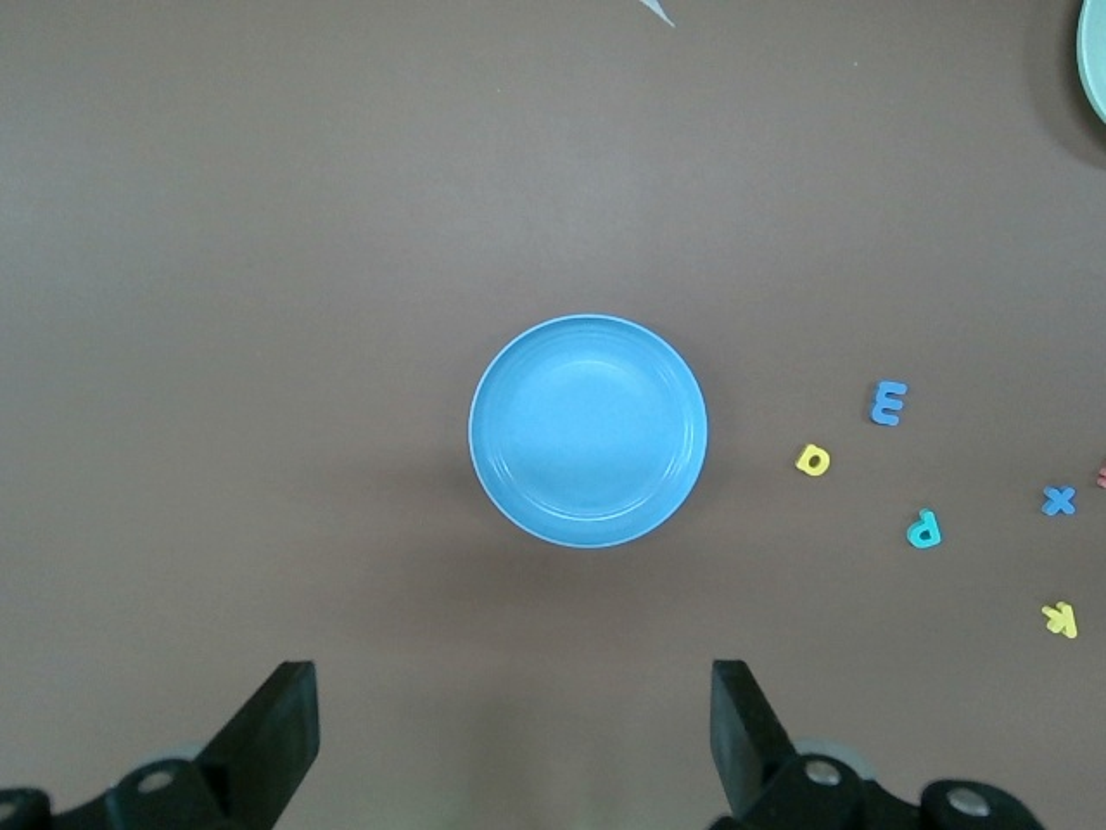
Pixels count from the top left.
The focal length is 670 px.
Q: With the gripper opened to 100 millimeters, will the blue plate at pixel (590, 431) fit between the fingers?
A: no
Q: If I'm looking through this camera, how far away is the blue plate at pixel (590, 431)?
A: about 575 millimeters
